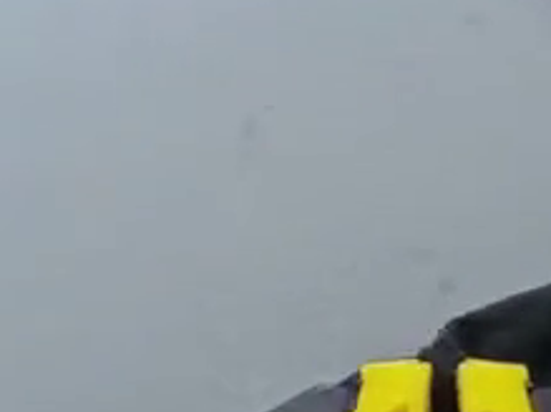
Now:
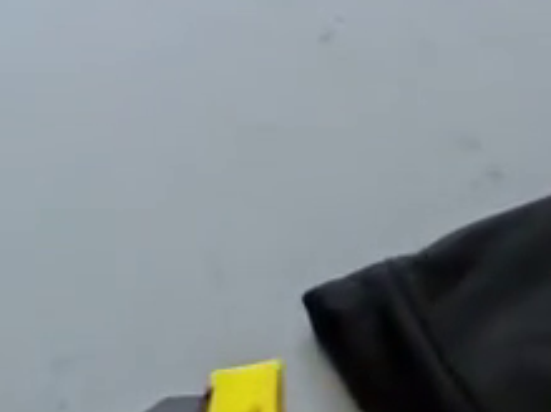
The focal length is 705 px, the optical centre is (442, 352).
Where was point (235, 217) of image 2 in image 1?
[147, 364]
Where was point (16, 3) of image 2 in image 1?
out of view
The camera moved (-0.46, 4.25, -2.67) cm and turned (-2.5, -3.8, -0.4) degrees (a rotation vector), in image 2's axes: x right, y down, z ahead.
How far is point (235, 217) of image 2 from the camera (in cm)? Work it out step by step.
Same point in image 1: (147, 364)
Lens distortion: too large to triangulate
Depth by eye ≈ 24.6 cm
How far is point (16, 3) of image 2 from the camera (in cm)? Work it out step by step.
Same point in image 1: out of view, so can't triangulate
Depth by eye ≈ 24.4 cm
